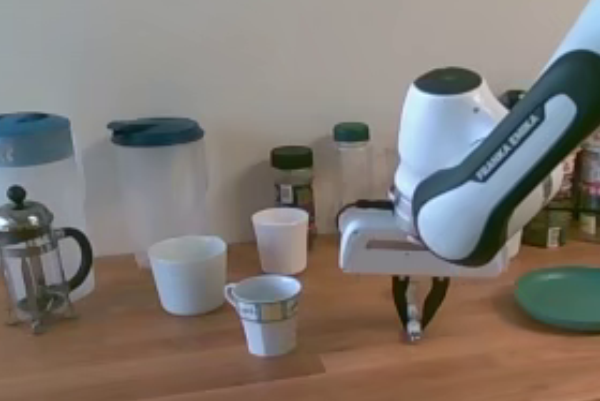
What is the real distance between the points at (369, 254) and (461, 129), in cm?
20.4
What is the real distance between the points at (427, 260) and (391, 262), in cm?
4.3
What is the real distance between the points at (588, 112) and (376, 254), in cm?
36.9
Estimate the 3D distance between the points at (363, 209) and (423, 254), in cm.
8.9
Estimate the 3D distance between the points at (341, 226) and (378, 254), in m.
0.05
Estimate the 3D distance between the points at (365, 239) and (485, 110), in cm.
21.6
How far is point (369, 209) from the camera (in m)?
0.96
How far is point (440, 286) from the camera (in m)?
1.04
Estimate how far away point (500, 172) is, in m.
0.75
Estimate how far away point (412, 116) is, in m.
0.86
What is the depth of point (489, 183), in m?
0.76
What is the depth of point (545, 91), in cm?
69.5
